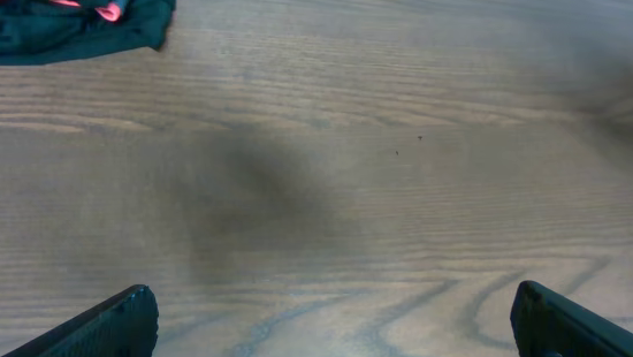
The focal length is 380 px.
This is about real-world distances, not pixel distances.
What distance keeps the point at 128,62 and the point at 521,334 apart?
1.446 ft

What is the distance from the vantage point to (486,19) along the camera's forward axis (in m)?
0.546

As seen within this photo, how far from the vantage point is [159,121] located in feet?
1.259

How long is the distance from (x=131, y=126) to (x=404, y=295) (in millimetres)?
314

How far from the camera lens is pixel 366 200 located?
15.19 inches

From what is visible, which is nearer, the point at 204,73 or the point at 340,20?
the point at 204,73

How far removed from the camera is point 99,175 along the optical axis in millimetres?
350

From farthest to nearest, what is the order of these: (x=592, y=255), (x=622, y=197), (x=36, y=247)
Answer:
(x=622, y=197), (x=592, y=255), (x=36, y=247)

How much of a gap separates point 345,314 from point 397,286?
5.7 centimetres

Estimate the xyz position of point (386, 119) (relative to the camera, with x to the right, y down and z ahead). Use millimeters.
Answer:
(82, -69, 434)

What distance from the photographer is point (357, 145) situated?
413mm

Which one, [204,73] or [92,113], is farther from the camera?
[204,73]

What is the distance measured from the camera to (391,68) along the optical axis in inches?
18.50

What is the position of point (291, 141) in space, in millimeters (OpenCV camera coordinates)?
(-26, -40, 401)

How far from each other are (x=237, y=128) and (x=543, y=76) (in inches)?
17.06

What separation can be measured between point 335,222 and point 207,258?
0.405 feet

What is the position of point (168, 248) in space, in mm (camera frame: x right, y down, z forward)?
(-130, 61, 334)

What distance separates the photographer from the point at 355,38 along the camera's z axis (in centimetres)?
48.1

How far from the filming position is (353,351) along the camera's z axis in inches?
12.74

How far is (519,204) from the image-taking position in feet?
1.368

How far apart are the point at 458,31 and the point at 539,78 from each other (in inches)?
5.16

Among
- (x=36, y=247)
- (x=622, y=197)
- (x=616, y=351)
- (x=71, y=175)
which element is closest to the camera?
(x=616, y=351)

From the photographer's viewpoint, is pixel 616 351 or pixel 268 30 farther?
pixel 268 30
